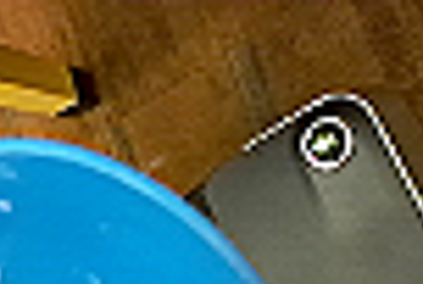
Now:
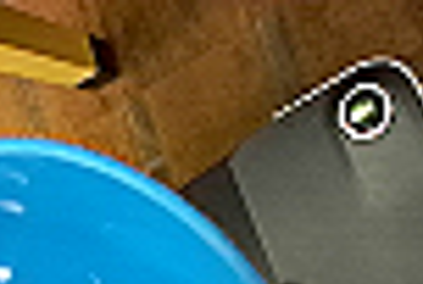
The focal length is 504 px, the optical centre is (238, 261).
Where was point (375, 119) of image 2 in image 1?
[337, 150]
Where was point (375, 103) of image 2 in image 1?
[336, 135]
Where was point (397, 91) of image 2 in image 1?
[357, 124]
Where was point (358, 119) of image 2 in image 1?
[321, 150]
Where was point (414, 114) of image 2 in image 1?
[371, 143]
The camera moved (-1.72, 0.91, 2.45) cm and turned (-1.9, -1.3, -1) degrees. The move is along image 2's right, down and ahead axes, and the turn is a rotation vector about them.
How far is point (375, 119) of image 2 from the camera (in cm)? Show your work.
Match in image 1: (337, 150)
Lens distortion: small
Corrected for the turn = (337, 150) rotated by (1.9, 1.3, 1) degrees = (352, 134)
Disparity in x = 352 - 375 = -23 px
Pixels from centre = 352 - 238 = 114 px
Depth = (focal length · move right - pixels from centre · move ahead) / disparity = (504 · (-1.72) - 114 · 2.45) / (-23) = (-866.88 - 279.3) / (-23) = -1146.18 / (-23) = 49.8 cm
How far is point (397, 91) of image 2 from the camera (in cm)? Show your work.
Match in image 1: (357, 124)
Lens distortion: small
Corrected for the turn = (357, 124) rotated by (1.9, 1.3, 1) degrees = (373, 107)
Disparity in x = 373 - 397 = -24 px
Pixels from centre = 373 - 238 = 135 px
Depth = (focal length · move right - pixels from centre · move ahead) / disparity = (504 · (-1.72) - 135 · 2.45) / (-24) = (-866.88 - 330.75) / (-24) = -1197.63 / (-24) = 49.9 cm
